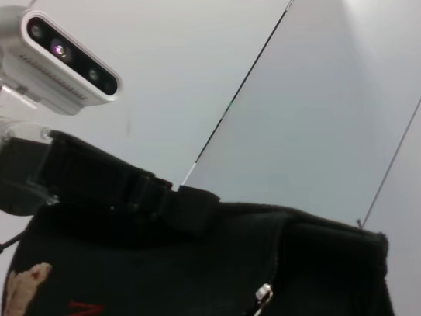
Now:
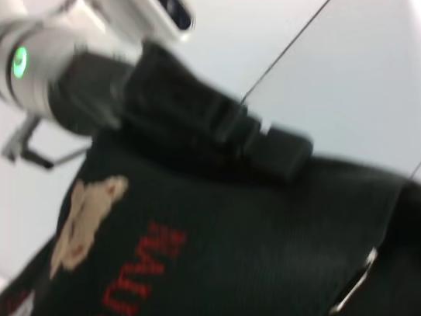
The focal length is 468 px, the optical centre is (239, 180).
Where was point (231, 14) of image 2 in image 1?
[177, 56]
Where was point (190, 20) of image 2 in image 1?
[116, 85]
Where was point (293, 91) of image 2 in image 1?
[251, 117]
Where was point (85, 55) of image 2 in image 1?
[12, 141]
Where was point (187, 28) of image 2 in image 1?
[114, 92]
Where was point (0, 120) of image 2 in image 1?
out of view
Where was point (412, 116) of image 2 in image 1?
[366, 121]
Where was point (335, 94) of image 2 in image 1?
[291, 113]
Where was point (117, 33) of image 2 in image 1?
[50, 109]
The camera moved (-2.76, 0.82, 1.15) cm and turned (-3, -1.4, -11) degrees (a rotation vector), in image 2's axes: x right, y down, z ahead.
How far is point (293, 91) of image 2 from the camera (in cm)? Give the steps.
Match in image 1: (251, 117)
Lens distortion: small
With the camera's turn undone = (251, 117) rotated by (3, 1.4, 11) degrees = (277, 97)
Shift in x = 277 - 293 = -16 px
Pixels from centre = 277 - 239 = 38 px
Depth = (focal length × move right - pixels from centre × move ahead) / shift = (468 × (-2.76) - 38 × 1.15) / (-16) = (-1291.68 - 43.7) / (-16) = -1335.38 / (-16) = 83.5 cm
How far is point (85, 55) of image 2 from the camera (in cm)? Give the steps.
Match in image 1: (12, 141)
Lens distortion: small
With the camera's turn undone = (12, 141) rotated by (3, 1.4, 11) degrees = (38, 75)
Shift in x = 38 - 85 = -47 px
Pixels from centre = 38 - 239 = -201 px
Depth = (focal length × move right - pixels from centre × move ahead) / shift = (468 × (-2.76) - (-201) × 1.15) / (-47) = (-1291.68 - (-231.15)) / (-47) = -1060.53 / (-47) = 22.6 cm
